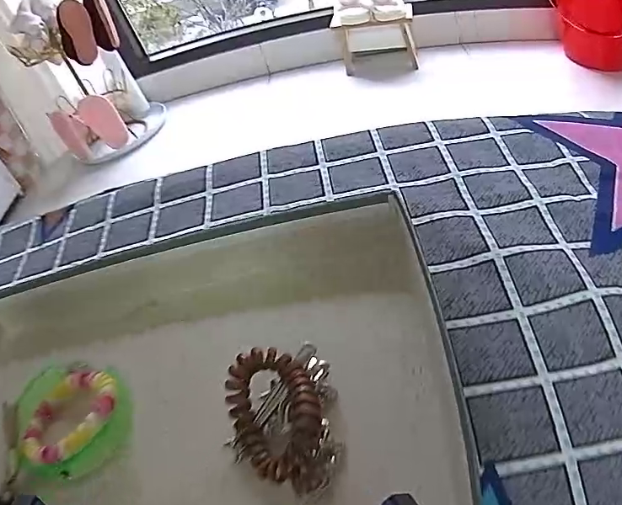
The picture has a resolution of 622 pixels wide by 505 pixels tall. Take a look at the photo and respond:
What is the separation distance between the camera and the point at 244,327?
0.904 feet

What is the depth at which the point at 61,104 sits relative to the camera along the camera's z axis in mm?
1721

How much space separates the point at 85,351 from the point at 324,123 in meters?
1.367

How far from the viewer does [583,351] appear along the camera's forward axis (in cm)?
22.5

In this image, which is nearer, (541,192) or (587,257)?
(587,257)

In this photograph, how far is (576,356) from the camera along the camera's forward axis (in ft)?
0.735

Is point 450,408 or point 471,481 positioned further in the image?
point 450,408

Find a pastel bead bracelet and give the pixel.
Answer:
[74, 422]

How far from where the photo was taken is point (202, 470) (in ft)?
0.711

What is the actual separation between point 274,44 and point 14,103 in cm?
99.4

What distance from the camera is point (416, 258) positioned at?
0.247 metres

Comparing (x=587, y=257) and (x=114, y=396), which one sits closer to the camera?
(x=114, y=396)

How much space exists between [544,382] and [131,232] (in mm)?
298

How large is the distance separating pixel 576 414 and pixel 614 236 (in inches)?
4.84

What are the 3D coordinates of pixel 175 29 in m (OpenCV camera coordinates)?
(-0.490, -0.921, 1.910)

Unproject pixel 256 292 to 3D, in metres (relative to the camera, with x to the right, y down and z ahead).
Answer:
(-0.031, 0.023, 0.292)

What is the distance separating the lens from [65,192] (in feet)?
5.566

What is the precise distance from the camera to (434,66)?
1.709 metres
